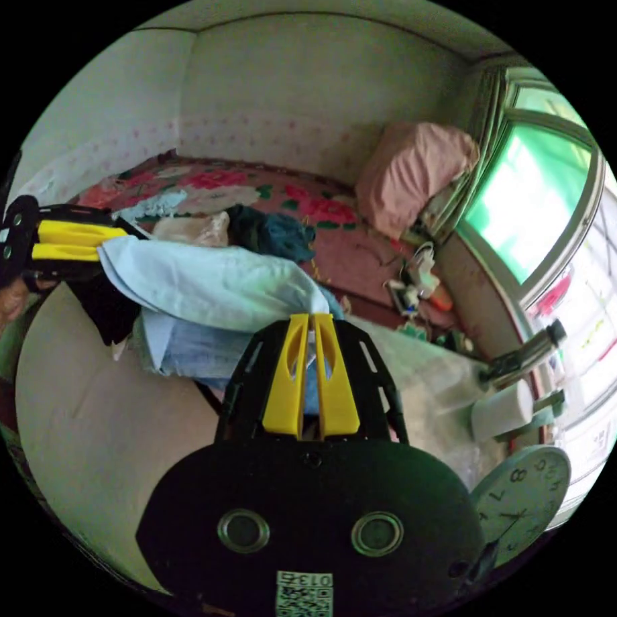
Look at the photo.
Give the depth of point <227, 185> relative to the camera. Answer in metres. Roughly is fine. Leave out the unit. -> 1.08
distance from camera to point <433, 405> (metres)? Roughly is fine. Leave out the unit. -> 0.35
distance from camera to point <447, 428> (metres)? Roughly is fine. Leave out the unit. -> 0.32
